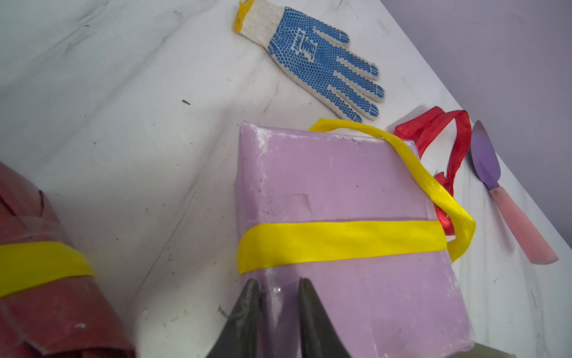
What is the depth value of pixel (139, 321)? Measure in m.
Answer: 0.131 meters
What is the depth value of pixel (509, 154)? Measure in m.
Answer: 0.404 meters
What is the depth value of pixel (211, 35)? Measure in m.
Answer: 0.224 meters
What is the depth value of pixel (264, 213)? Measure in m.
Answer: 0.101 meters
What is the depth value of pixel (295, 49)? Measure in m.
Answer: 0.244 meters
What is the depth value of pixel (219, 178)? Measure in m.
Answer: 0.178 meters
